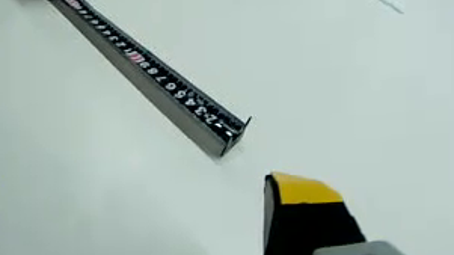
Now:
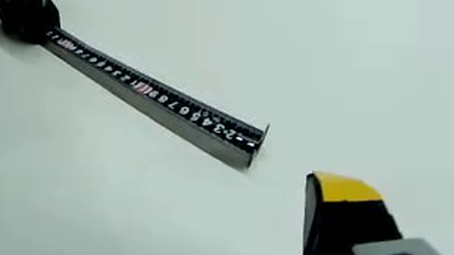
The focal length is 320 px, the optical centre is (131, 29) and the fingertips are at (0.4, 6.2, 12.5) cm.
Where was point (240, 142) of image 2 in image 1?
[219, 129]
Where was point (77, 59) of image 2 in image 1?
[79, 19]
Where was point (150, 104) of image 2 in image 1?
[138, 74]
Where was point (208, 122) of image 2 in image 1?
[192, 103]
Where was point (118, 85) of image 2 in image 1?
[112, 49]
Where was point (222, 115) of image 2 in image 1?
[207, 98]
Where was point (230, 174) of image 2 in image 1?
[202, 159]
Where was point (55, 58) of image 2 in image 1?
[58, 13]
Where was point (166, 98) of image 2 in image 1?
[156, 71]
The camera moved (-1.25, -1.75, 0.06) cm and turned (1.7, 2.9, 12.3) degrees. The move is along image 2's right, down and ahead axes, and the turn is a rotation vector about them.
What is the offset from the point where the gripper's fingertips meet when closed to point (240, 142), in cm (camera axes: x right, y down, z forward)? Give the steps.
Same point in image 1: (219, 129)
Lens distortion: too large to triangulate
Depth ≈ 19.5 cm
Right of the camera ≈ 7.3 cm
Down from the camera ≈ 7.6 cm
From the fingertips = (right, down, depth) - fingertips = (7.3, 7.6, 19.5) - (0.4, 6.2, 12.5) = (6.9, 1.4, 7.0) cm
Between the fingers? no
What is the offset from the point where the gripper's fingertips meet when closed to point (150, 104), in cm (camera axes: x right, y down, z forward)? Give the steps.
Same point in image 1: (138, 74)
Lens distortion: too large to triangulate
Depth ≈ 23.9 cm
Right of the camera ≈ 1.5 cm
Down from the camera ≈ 5.8 cm
From the fingertips = (right, down, depth) - fingertips = (1.5, 5.8, 23.9) - (0.4, 6.2, 12.5) = (1.1, -0.4, 11.4) cm
Between the fingers? no
